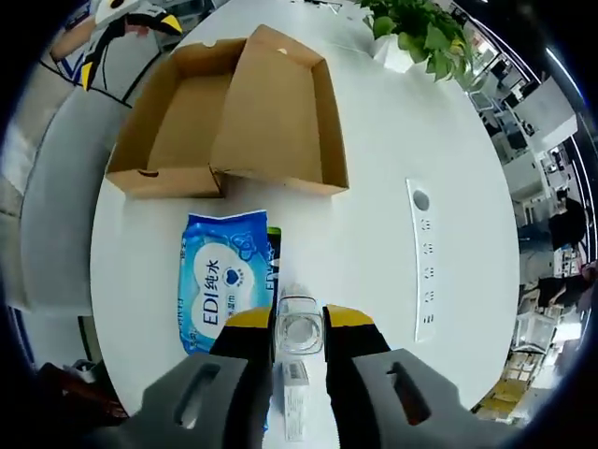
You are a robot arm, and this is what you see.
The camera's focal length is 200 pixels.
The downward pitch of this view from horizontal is 75°.
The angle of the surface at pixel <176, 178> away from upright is 1°.
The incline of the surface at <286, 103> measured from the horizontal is 32°.
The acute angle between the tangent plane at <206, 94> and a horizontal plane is 1°.
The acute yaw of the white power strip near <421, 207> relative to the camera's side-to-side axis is 90°.
